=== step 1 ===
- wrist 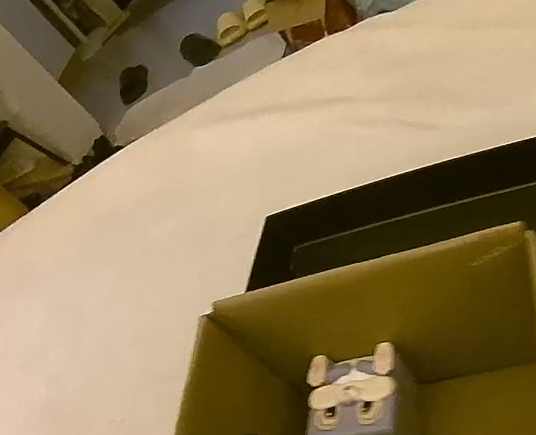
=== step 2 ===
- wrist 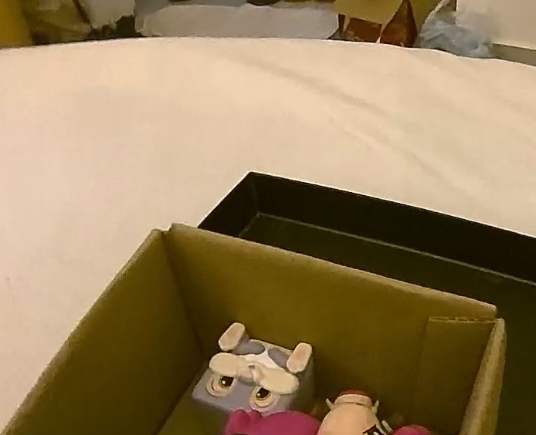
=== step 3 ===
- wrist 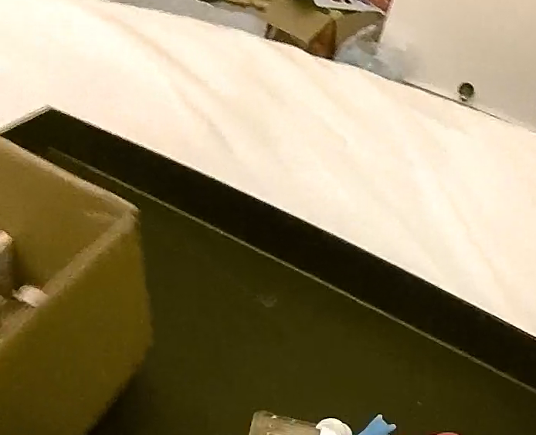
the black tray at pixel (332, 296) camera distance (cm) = 31.8
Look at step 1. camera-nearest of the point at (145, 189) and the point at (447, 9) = point at (447, 9)
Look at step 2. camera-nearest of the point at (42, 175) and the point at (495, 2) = point at (42, 175)
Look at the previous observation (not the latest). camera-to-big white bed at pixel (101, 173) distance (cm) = 46.9
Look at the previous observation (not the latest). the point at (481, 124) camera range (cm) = 44.9
